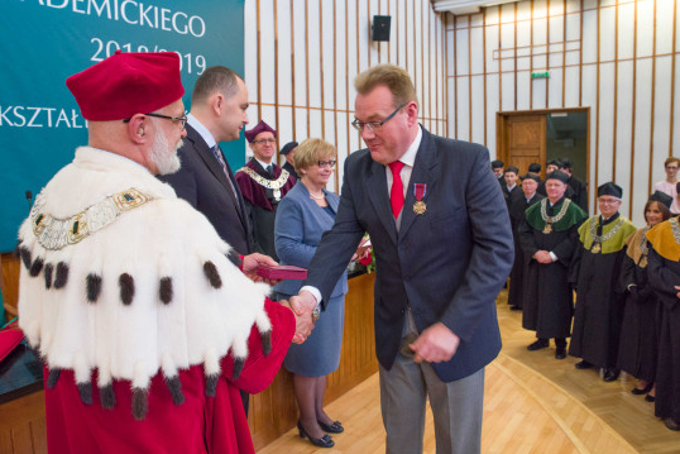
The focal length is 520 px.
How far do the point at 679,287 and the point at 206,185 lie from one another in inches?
122

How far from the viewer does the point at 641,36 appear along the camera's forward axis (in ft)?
25.9

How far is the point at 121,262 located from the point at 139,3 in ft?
13.6

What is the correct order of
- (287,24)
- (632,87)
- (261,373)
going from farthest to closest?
(632,87), (287,24), (261,373)

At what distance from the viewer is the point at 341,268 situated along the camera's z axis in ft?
6.24

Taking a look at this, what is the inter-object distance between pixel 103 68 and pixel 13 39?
10.5 feet

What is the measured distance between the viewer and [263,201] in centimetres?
403

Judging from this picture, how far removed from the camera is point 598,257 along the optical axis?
4161 mm

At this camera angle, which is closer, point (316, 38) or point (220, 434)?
point (220, 434)

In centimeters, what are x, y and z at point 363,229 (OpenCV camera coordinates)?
(9, 1, 188)

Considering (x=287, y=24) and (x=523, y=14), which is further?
(x=523, y=14)

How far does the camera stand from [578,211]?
14.9 feet

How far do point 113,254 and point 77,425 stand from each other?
0.42 metres

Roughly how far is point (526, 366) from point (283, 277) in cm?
299

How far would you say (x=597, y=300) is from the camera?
164 inches

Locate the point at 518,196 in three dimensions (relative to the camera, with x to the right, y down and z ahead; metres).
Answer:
(2.20, -0.37, 6.31)

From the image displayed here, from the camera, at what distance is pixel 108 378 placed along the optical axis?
3.43 feet

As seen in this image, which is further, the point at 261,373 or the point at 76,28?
the point at 76,28

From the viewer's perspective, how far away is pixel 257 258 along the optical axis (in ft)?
6.23

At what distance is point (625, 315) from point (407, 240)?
312cm

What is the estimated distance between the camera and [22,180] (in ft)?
12.2

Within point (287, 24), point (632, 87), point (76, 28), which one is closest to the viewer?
point (76, 28)

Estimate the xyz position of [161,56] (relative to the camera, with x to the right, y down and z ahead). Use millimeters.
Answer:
(-395, -379, 1173)
